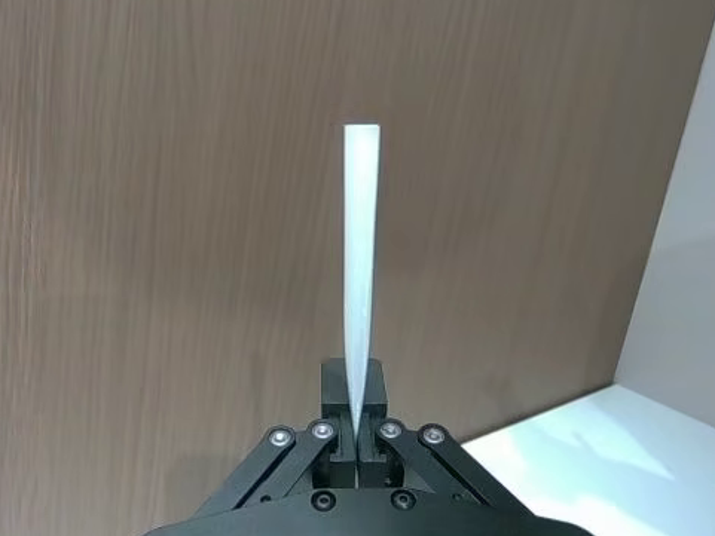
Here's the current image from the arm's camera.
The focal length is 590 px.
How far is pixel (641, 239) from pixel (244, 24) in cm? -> 58.3
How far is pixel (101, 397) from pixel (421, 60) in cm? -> 28.4
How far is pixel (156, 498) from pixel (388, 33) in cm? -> 31.9
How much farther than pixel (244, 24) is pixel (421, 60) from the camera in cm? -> 9.1
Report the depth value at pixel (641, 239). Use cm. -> 71.3
